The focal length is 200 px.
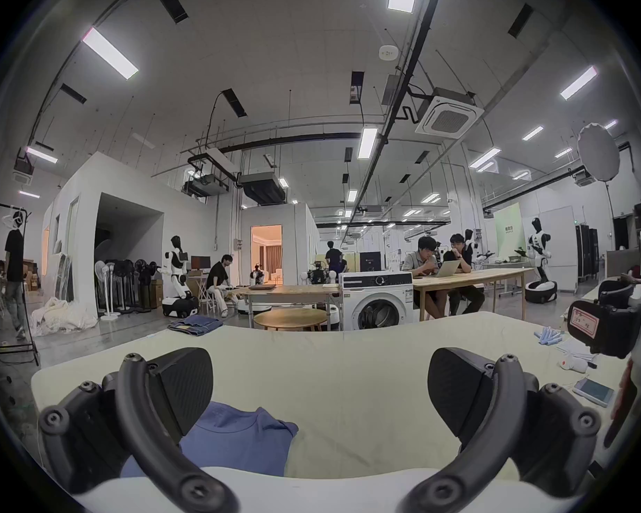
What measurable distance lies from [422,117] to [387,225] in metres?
6.026

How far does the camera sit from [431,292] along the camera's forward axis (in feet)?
6.978

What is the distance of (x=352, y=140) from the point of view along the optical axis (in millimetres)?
6262

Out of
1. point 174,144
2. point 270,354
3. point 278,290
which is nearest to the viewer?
point 270,354

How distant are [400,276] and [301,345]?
1.013m

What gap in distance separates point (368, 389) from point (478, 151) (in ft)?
30.509

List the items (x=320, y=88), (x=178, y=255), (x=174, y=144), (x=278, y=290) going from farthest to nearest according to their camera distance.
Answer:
(x=174, y=144) > (x=320, y=88) > (x=178, y=255) > (x=278, y=290)

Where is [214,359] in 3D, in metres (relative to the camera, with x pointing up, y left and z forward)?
(-0.401, 0.409, 0.630)

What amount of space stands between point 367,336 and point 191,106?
6.393 m

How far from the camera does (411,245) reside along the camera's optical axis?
8.356 m

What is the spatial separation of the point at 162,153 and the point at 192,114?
2371 mm

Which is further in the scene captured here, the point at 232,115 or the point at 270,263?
the point at 270,263

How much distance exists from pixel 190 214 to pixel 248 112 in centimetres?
341.0

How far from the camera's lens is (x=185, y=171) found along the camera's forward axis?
5319 mm

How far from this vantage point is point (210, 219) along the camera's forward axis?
5813mm

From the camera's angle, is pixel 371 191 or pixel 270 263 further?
pixel 371 191

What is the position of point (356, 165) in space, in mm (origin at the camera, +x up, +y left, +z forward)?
(3905, -1550, 7863)

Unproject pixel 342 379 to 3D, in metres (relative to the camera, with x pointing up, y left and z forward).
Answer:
(-0.385, -0.071, 0.546)

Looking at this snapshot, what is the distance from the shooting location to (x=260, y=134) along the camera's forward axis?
17.516 feet

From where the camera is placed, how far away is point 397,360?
63.1 cm

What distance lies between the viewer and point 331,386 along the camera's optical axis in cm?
50.5

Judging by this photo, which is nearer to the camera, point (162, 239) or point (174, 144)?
point (162, 239)

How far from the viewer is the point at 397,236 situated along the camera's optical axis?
8.448 meters
